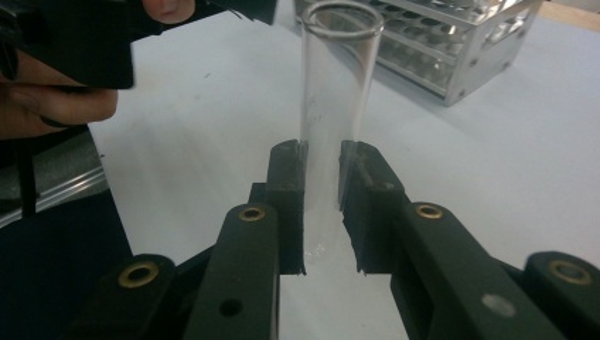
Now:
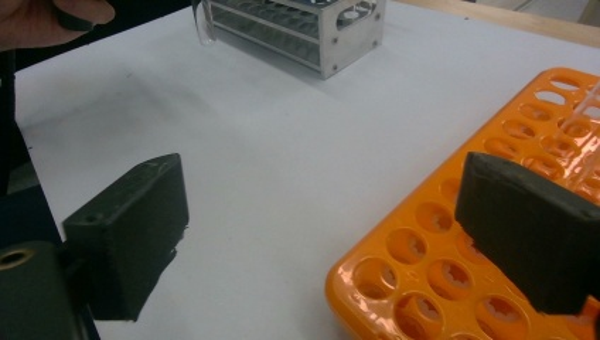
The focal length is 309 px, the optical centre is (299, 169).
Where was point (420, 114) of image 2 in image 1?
[591, 170]
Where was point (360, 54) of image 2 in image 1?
[488, 77]
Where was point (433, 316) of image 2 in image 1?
out of view
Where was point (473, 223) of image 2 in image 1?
on the gripper
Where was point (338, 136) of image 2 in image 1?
[482, 190]
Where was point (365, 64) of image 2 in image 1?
[496, 91]
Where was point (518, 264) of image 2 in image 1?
on the gripper
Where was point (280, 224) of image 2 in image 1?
hidden
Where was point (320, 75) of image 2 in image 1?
[443, 101]
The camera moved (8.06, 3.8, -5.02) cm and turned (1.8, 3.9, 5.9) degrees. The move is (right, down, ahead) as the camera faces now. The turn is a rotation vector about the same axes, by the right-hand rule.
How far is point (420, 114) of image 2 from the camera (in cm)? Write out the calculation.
In image 1: (591, 170)
Lens distortion: small
With the camera's turn undone = (591, 170) rotated by (-1.8, -3.9, -5.9) degrees = (552, 152)
Shift in x = 552 − 420 = 132 px
Pixels from centre = 552 − 299 = 253 px
Depth = (focal length × move right − pixels from centre × move ahead) ÷ shift = (309 × 8.06 − 253 × (-5.02)) ÷ 132 = (2490.54 − (-1270.06)) ÷ 132 = 3760.6 ÷ 132 = 28.5 cm
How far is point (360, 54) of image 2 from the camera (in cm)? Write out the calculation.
In image 1: (488, 77)
Lens distortion: small
With the camera's turn undone = (488, 77) rotated by (-1.8, -3.9, -5.9) degrees = (449, 74)
Shift in x = 449 − 360 = 89 px
Pixels from centre = 449 − 299 = 150 px
Depth = (focal length × move right − pixels from centre × move ahead) ÷ shift = (309 × 8.06 − 150 × (-5.02)) ÷ 89 = (2490.54 − (-753)) ÷ 89 = 3243.54 ÷ 89 = 36.4 cm
